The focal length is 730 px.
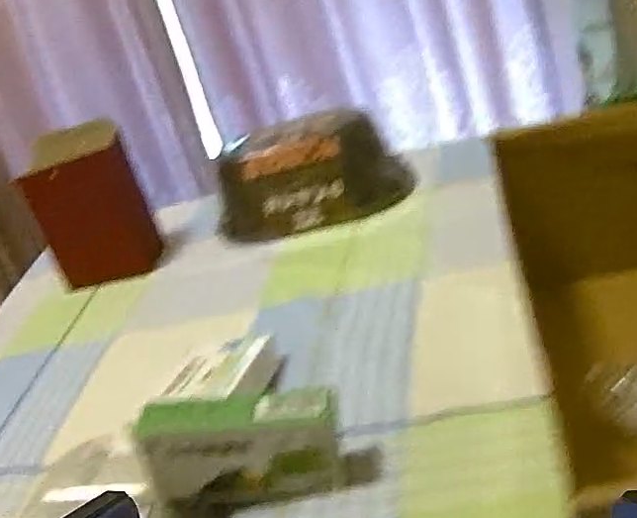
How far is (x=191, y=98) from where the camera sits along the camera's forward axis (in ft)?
5.63

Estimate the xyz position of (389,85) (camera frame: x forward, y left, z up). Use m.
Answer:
(1.675, -0.159, 0.401)

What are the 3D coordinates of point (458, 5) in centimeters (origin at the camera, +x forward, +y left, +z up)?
(154.4, -29.9, 56.1)

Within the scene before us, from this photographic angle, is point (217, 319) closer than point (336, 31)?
Yes

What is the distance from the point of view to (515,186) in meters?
0.49

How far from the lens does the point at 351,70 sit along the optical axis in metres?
1.68

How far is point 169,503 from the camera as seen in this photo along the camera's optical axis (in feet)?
1.40

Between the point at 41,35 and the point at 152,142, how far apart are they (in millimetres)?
395

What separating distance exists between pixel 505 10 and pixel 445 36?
0.484 ft

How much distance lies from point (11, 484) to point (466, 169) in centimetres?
53.2

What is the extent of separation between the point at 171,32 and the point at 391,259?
120.9 cm

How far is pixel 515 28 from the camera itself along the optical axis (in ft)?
5.05

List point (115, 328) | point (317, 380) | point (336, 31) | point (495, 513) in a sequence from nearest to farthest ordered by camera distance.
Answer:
point (495, 513)
point (317, 380)
point (115, 328)
point (336, 31)

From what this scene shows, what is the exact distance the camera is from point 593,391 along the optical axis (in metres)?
0.41

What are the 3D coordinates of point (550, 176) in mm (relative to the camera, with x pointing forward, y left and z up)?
(488, -157, 58)

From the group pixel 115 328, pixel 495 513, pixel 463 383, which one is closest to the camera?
pixel 495 513

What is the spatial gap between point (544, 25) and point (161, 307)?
118.1 centimetres

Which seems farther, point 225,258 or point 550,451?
point 225,258

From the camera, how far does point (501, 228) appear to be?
2.082 feet

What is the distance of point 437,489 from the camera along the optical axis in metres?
0.40

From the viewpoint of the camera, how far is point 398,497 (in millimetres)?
401

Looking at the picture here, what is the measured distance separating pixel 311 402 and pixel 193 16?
1.42m

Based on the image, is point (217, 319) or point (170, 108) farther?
point (170, 108)
